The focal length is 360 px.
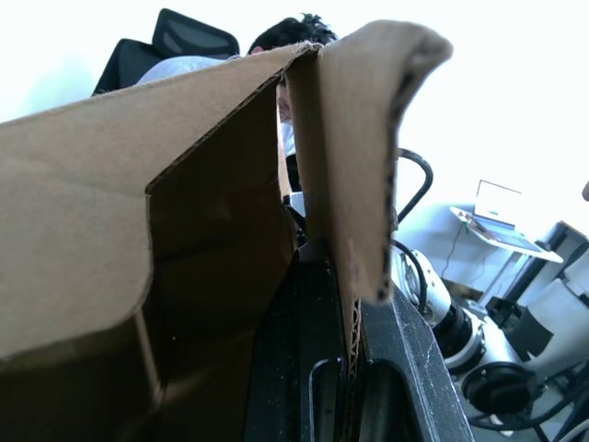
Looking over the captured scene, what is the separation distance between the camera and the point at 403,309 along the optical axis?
69mm

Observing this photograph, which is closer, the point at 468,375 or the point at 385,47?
the point at 385,47

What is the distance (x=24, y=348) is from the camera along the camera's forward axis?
58mm

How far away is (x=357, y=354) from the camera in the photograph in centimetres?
6.2

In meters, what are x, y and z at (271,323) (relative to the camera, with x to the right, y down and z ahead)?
(-0.004, 0.019, 0.067)

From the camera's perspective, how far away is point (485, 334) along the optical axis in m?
0.330

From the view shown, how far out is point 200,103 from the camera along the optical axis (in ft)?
0.193

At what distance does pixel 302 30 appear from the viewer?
0.896 metres

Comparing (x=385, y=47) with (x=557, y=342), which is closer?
(x=385, y=47)

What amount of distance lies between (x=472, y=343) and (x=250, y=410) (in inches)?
12.74

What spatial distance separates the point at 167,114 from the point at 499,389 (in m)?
0.370

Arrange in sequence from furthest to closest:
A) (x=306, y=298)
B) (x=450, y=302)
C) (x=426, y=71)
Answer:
1. (x=450, y=302)
2. (x=306, y=298)
3. (x=426, y=71)

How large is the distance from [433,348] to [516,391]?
331mm

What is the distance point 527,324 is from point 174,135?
0.390m

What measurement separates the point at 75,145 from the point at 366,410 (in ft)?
0.213

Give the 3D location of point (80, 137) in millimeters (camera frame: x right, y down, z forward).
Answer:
(-35, -13, 58)

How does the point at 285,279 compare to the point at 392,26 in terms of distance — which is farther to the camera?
the point at 285,279

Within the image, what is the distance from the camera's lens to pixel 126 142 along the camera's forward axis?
5.7cm

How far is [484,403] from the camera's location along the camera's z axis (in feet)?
1.069

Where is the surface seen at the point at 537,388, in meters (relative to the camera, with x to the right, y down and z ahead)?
(0.219, 0.151, 0.322)

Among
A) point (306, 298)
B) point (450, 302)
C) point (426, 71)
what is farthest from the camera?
point (450, 302)

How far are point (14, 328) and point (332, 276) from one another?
5.6 centimetres

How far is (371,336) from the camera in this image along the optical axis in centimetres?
6.3
